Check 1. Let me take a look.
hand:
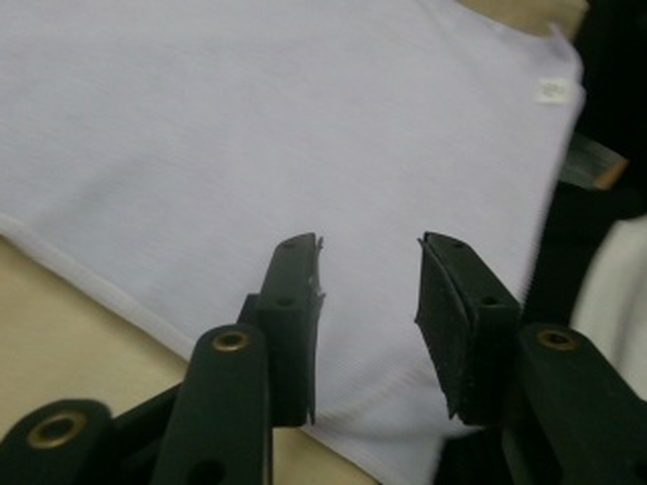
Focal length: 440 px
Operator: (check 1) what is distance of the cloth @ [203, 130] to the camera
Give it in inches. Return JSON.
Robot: {"result_in": 9.0}
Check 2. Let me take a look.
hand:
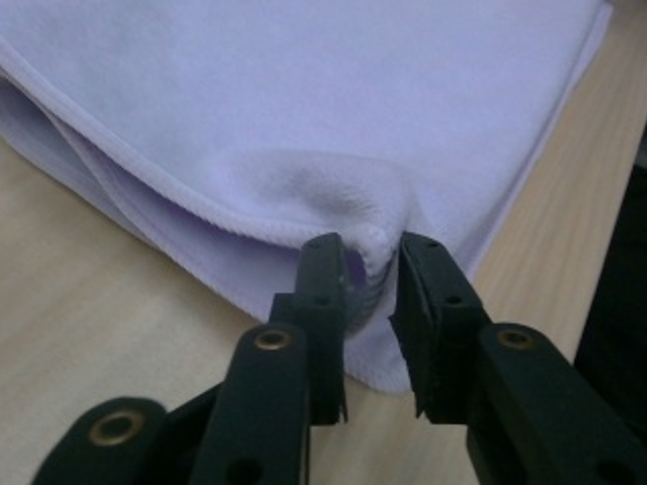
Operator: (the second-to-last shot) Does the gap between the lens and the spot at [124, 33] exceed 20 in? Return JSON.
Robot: {"result": false}
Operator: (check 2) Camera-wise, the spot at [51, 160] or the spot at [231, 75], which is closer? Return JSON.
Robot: {"result": "spot at [51, 160]"}
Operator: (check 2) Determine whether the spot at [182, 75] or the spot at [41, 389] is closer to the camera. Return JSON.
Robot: {"result": "spot at [41, 389]"}
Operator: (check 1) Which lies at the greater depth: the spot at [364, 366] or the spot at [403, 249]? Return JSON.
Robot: {"result": "spot at [403, 249]"}
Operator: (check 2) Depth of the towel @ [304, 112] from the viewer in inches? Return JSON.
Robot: {"result_in": 7.6}
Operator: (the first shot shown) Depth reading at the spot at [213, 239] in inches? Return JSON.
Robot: {"result_in": 7.7}
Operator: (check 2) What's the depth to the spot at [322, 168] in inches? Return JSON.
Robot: {"result_in": 5.4}
